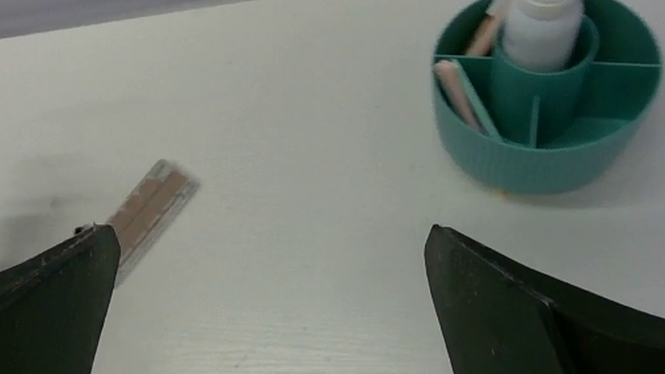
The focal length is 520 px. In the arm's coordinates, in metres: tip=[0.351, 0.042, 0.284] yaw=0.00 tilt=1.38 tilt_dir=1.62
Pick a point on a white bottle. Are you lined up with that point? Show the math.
White bottle: at (542, 25)
Spot straight below the gripper: (376, 368)
Offset right in the image ≈ 0.134 m
Offset up in the image ≈ 0.170 m
Image right, in the arm's axes = (cos(yaw), sin(yaw)) = (cos(0.00), sin(0.00)) = (1.000, 0.000)
Image up, in the arm's axes = (-sin(yaw), cos(yaw)) = (0.000, 1.000)
Move = offset right × image right + offset up × image up = 0.134 × (1.000, 0.000) + 0.170 × (0.000, 1.000) = (0.134, 0.170) m
New position = tip + move = (0.351, 0.042) + (0.134, 0.170) = (0.485, 0.212) m
Distance to move = √(0.134² + 0.170²) = 0.216 m
Lined up (within 0.02 m)? 0.216 ≥ 0.02, so no
